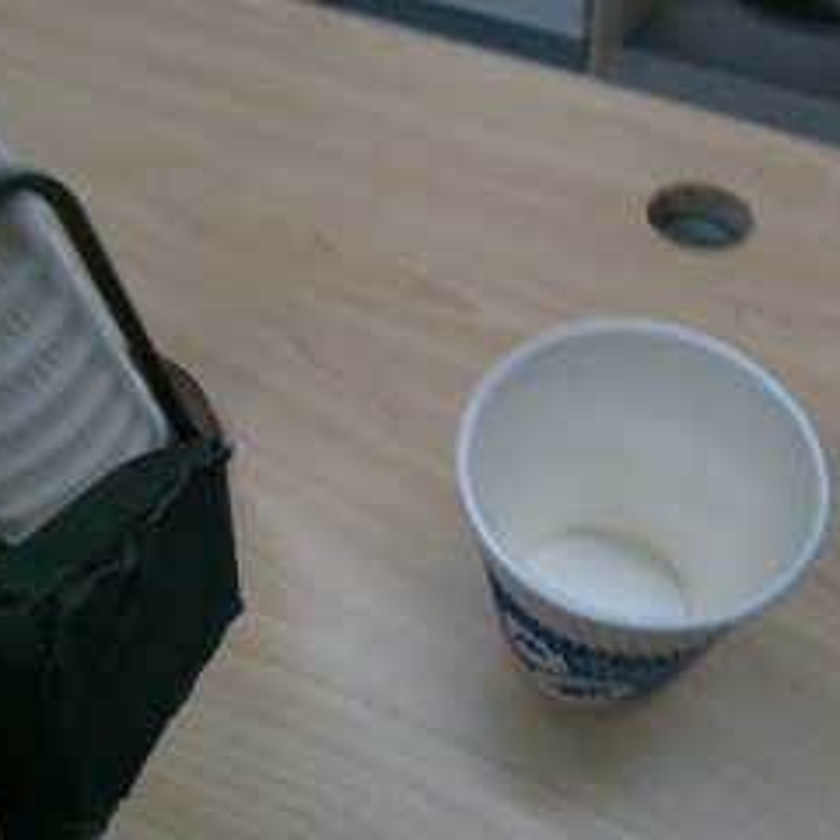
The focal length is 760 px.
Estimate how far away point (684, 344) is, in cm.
18.2
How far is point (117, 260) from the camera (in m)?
0.334
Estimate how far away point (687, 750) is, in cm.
21.3
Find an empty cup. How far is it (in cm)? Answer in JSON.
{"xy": [638, 509], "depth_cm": 23.7}
